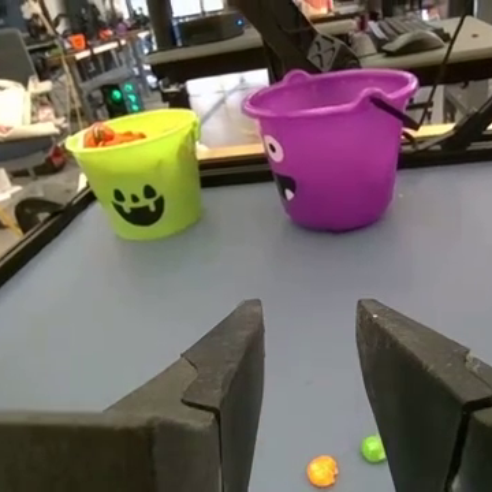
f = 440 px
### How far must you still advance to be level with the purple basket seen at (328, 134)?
About 28.9 cm

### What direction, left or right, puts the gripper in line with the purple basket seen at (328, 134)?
Right

